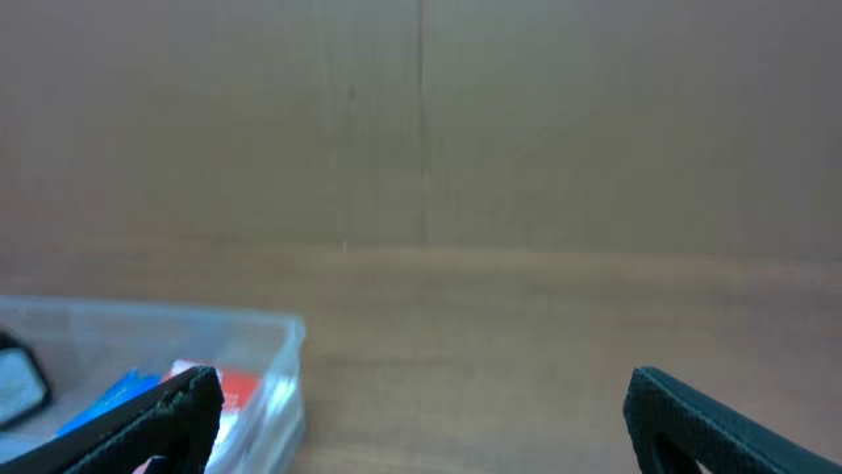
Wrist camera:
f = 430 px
Is the container at 95,341 located on the left relative to the gripper in this image?
yes

Tell me how much farther the gripper must advance to line up with the container at 95,341. Report lengths in cm. Roughly is fine. Spell it out.
twenty-three centimetres

